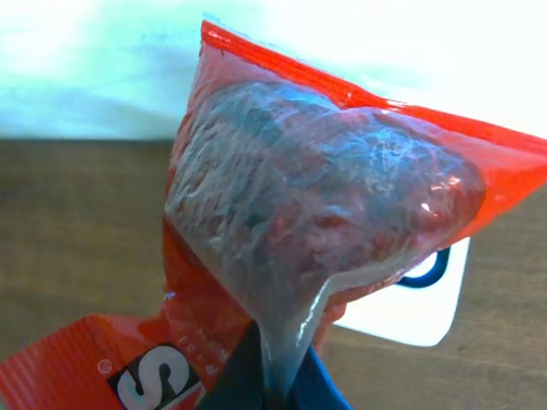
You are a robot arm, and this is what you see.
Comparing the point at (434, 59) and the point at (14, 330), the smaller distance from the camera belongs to the point at (434, 59).
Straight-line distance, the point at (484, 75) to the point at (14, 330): 400 mm.
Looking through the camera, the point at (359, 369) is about 237 mm away.
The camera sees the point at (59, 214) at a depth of 345 mm.
